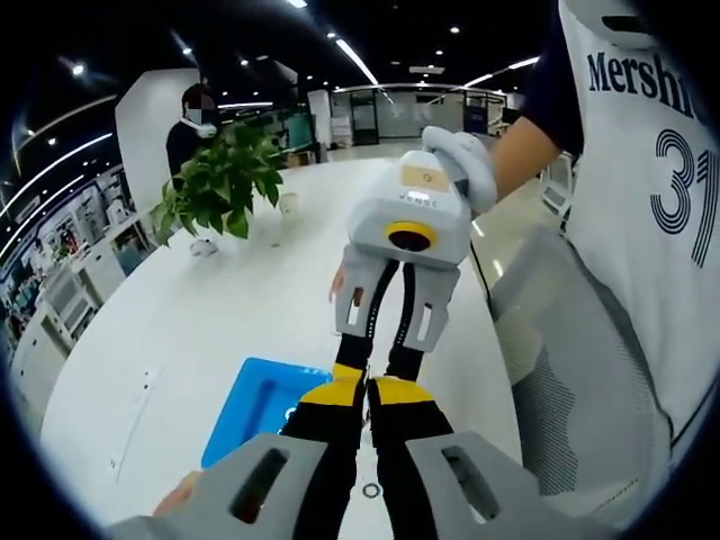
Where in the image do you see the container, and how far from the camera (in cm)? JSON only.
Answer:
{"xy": [253, 410], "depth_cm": 25.2}

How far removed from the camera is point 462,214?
0.373 ft

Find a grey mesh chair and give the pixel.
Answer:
(563, 383)

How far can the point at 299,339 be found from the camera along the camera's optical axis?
36.0 cm

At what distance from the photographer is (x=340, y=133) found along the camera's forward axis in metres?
5.816

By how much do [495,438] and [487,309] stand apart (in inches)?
8.73

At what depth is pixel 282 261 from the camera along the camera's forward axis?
0.554m

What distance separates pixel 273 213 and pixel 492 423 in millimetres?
905

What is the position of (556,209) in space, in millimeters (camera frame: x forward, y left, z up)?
(1588, -1755, 557)

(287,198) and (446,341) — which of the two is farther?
(287,198)

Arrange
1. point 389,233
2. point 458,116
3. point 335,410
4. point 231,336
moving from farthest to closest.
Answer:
point 458,116 → point 231,336 → point 389,233 → point 335,410

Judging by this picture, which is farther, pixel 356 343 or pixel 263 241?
pixel 263 241

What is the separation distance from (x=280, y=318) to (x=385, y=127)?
21.839 ft

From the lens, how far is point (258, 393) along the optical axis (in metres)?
0.272

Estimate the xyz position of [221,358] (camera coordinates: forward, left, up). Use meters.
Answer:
(0.329, 0.240, -0.147)

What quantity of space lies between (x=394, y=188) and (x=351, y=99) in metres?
6.918

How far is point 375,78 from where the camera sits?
4.720 m

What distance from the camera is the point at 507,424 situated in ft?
0.676

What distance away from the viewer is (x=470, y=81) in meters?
4.141
